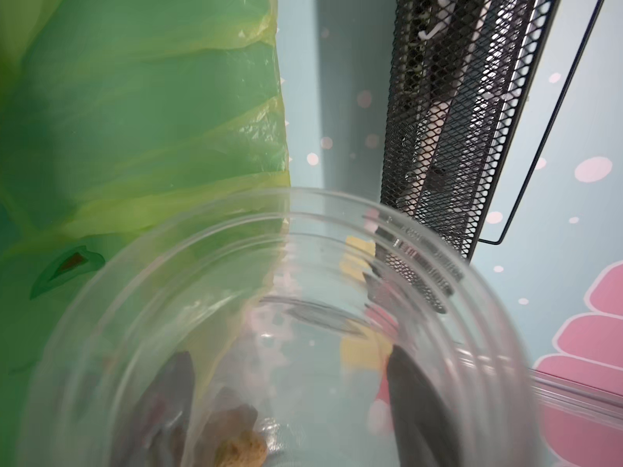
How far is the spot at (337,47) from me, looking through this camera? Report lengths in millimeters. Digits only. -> 358
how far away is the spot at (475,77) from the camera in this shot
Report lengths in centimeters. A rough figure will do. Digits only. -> 19
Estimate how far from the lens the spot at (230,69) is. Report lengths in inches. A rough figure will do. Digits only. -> 6
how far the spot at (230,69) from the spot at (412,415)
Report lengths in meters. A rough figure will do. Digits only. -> 0.18
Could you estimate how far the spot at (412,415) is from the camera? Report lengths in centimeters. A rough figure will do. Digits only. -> 8
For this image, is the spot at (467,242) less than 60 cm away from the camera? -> yes
